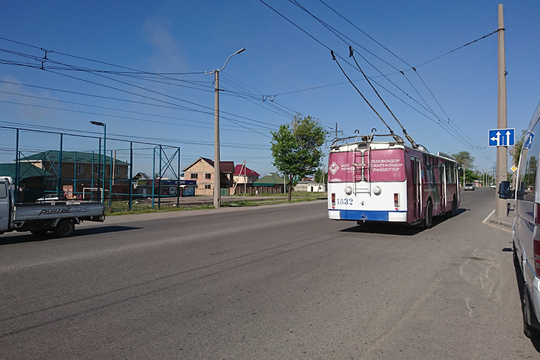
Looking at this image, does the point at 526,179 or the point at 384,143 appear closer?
the point at 526,179

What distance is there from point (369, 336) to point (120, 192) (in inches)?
1499

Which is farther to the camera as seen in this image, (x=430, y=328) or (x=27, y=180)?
(x=27, y=180)

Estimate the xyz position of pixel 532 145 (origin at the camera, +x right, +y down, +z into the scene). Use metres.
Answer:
(3.14, -0.42, 4.82)

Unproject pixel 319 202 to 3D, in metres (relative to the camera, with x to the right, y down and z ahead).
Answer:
(4.87, 2.25, 39.43)

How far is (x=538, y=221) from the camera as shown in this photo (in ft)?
11.5

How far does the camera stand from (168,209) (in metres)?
26.8

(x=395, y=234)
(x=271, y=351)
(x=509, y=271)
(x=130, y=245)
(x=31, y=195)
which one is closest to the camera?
(x=271, y=351)

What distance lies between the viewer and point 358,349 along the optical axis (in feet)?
13.3

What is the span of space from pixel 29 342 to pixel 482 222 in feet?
58.2

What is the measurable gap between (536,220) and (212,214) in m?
21.2

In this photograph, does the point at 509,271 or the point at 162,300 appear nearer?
the point at 162,300

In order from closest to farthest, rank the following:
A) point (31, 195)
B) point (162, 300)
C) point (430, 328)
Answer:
point (430, 328), point (162, 300), point (31, 195)

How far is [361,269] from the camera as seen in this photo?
7703 mm

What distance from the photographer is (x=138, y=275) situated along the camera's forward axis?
23.2 feet

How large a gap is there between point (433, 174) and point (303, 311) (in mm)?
12194

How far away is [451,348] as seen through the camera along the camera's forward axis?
13.5ft

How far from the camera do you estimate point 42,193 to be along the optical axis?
780 inches

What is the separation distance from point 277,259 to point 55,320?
4721 mm

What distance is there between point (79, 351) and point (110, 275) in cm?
323

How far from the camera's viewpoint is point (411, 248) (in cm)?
1025

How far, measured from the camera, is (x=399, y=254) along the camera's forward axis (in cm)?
933

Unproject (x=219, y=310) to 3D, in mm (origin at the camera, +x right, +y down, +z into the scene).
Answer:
(-653, 1694, 5205)
